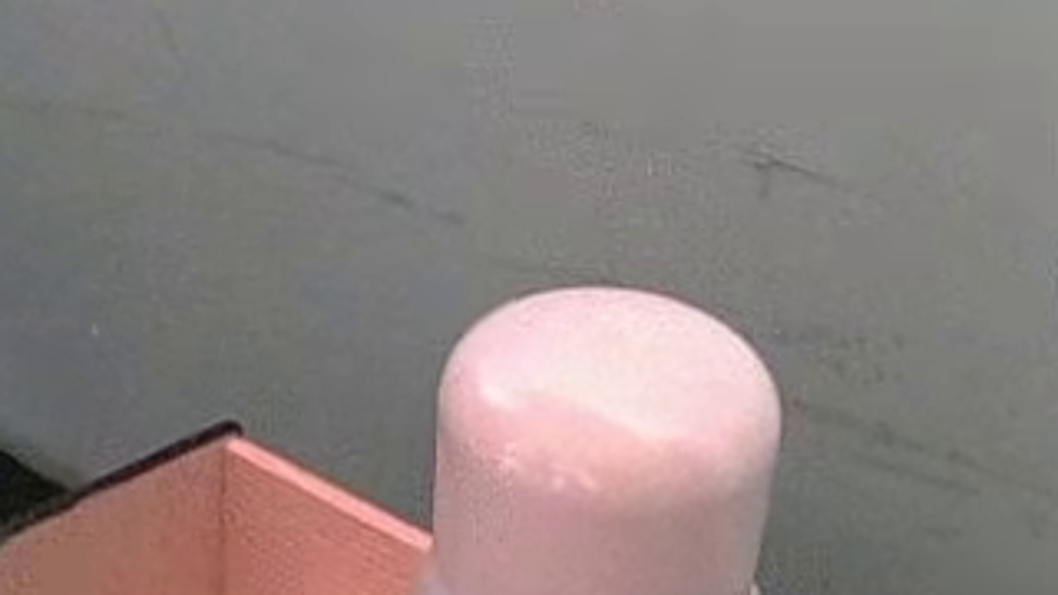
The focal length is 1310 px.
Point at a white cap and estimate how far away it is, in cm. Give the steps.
Position in the image: (606, 431)
Edge pixels: (438, 466), (768, 489)
Apparent size = sqrt((768 - 438)**2 + (489 - 466)**2) = 331 px
Physical size ~ 3.1 cm
Distance from the camera = focal length * physical size / apparent size = 1310 * 3.1 / 331 = 12.3 cm
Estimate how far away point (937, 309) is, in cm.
30.3
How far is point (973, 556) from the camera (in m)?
0.315
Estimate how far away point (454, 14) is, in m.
0.365
